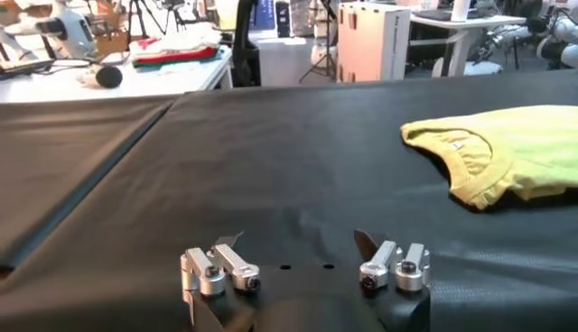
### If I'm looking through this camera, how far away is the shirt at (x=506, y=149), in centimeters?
35.8 centimeters

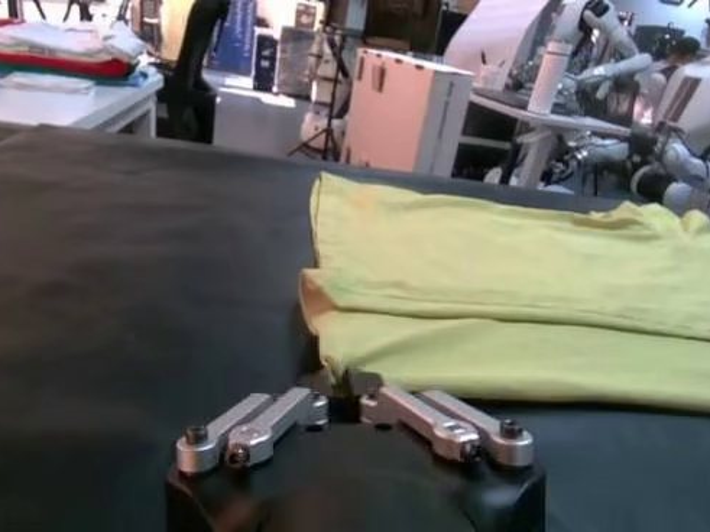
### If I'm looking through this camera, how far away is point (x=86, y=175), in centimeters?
41.4 centimeters

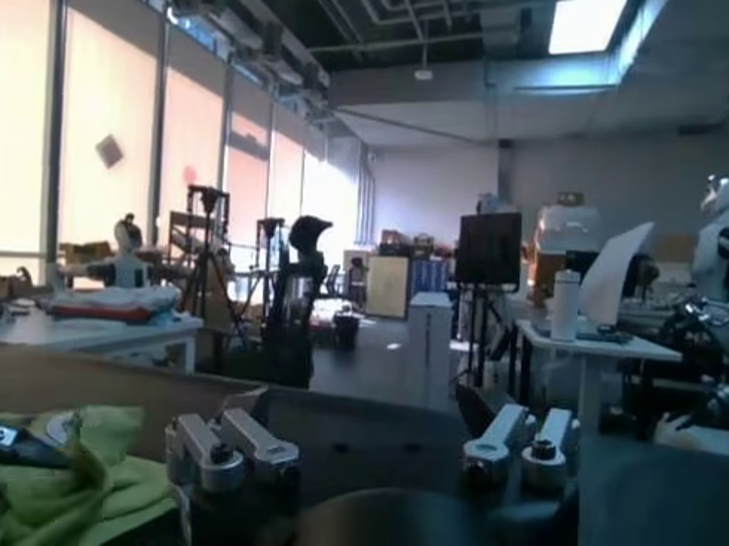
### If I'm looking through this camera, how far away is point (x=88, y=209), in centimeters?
445.6 centimeters

